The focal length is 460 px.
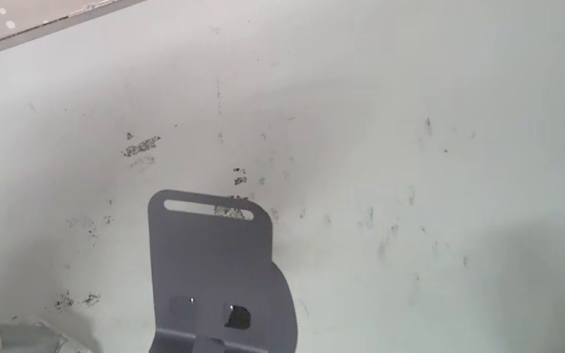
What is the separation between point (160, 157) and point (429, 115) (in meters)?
0.190

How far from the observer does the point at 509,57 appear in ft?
1.212

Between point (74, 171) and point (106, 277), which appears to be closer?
point (106, 277)

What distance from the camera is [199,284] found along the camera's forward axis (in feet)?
0.737

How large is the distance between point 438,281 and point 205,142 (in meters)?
0.171

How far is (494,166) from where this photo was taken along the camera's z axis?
33.8 centimetres

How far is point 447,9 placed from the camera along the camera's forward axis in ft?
1.274

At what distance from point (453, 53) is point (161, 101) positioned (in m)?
0.217

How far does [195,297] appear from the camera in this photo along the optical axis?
0.229m

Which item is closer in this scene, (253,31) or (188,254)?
(188,254)

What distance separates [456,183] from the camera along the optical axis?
333 millimetres

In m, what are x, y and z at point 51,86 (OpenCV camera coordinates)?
(-0.204, -0.075, 0.366)

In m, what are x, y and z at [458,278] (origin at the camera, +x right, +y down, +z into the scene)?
(0.096, 0.055, 0.310)

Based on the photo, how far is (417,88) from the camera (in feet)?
1.186

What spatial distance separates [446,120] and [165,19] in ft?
0.767

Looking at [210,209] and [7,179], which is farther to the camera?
[7,179]

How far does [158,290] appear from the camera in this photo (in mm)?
228

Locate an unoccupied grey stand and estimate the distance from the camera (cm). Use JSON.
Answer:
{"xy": [211, 270], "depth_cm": 22.1}
